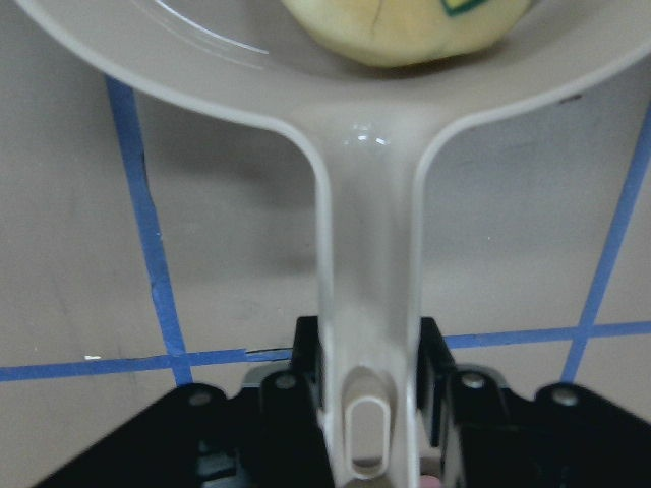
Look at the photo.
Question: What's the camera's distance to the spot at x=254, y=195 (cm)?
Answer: Approx. 22 centimeters.

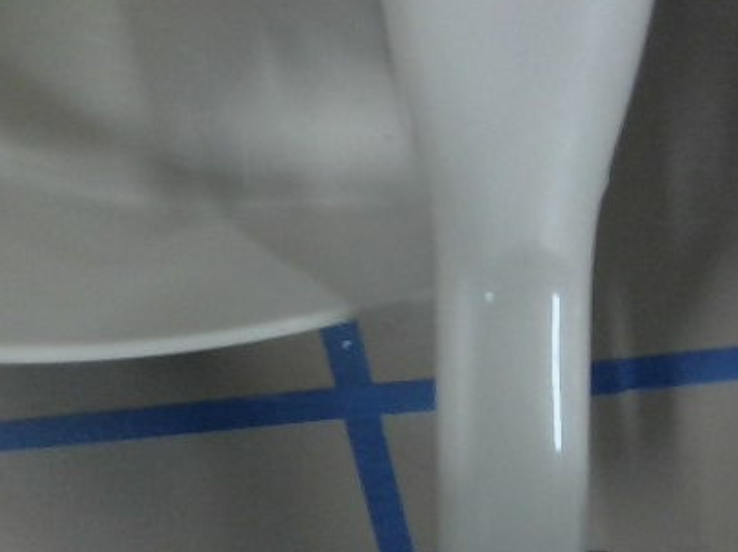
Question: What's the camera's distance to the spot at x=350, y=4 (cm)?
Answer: Approx. 16 centimeters.

